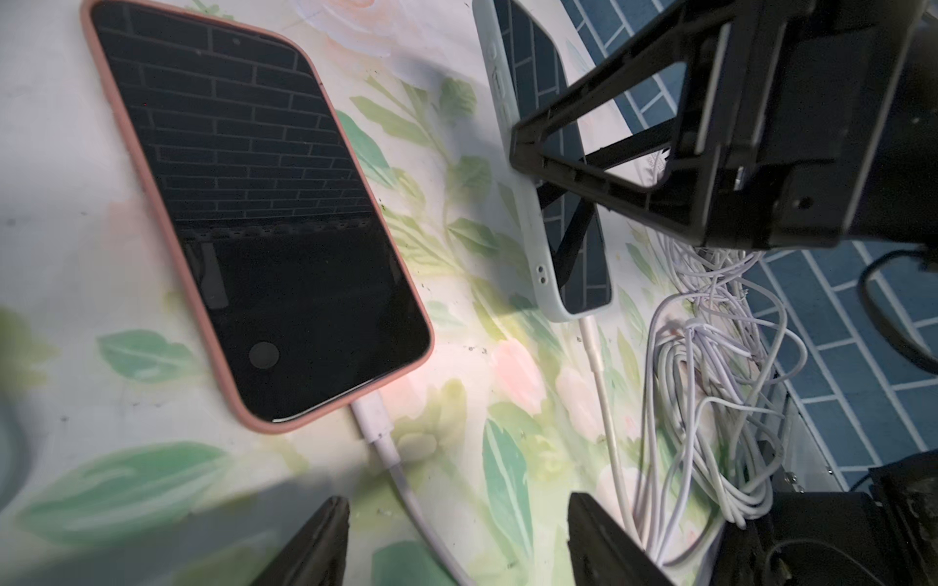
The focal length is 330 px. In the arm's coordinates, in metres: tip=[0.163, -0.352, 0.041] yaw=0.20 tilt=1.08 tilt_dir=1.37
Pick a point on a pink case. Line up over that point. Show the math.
Pink case: at (262, 426)
Where the gripper would land: (409, 499)
Gap right in the image ~ -0.052 m
Gap up in the image ~ 0.018 m
Image right, in the arm's axes = (cos(yaw), sin(yaw)) = (cos(0.20), sin(0.20)) = (0.980, 0.199)
Image up, in the arm's axes = (-sin(yaw), cos(yaw)) = (-0.199, 0.980)
Move = gap right * image right + gap up * image up = -0.052 * (0.980, 0.199) + 0.018 * (-0.199, 0.980) = (-0.055, 0.007) m
New position = tip + move = (0.163, -0.352) + (-0.055, 0.007) = (0.108, -0.345) m
Length of the move = sqrt((-0.055)**2 + 0.007**2) = 0.055 m
Lined up before moving (within 0.02 m)? 0.055 >= 0.02, so no
